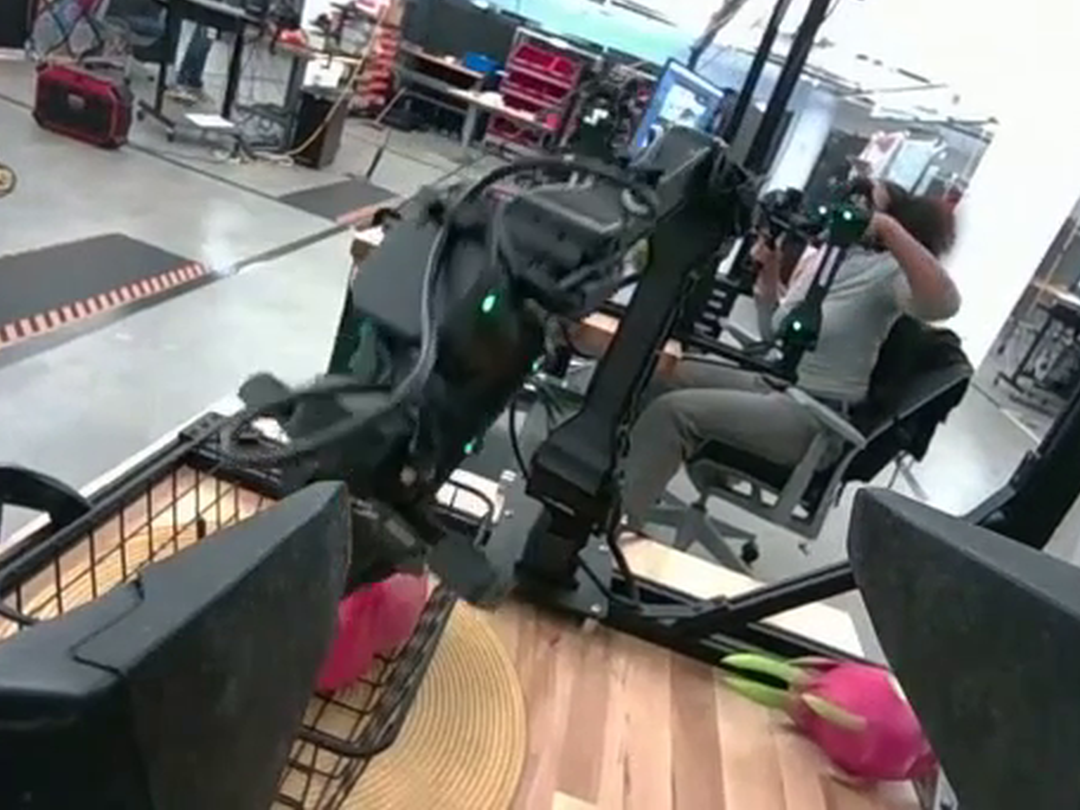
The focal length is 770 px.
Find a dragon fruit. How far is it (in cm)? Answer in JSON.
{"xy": [839, 699], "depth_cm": 62.8}
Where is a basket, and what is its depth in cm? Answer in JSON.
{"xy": [193, 493], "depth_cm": 69.0}
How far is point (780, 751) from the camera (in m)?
0.646
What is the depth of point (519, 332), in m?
0.413
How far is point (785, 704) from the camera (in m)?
0.688
